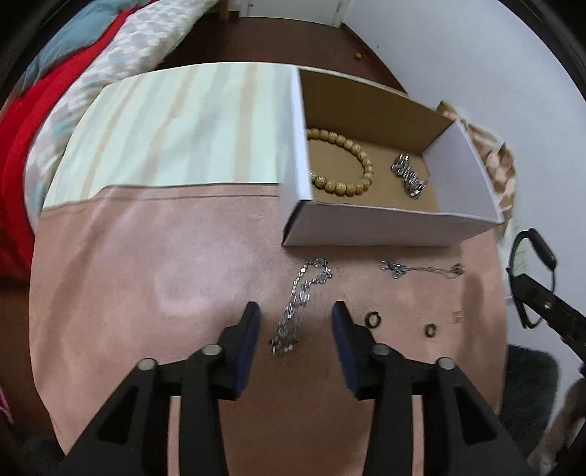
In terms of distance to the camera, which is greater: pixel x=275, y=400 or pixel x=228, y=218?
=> pixel x=228, y=218
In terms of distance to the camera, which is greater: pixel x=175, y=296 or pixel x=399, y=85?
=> pixel x=399, y=85
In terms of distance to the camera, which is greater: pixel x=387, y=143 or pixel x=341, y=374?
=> pixel x=387, y=143
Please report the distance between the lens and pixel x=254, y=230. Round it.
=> 15cm
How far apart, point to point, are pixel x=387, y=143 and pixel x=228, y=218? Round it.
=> 17cm
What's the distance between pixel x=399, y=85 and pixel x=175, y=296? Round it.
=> 141cm
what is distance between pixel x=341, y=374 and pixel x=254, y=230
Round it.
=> 12cm
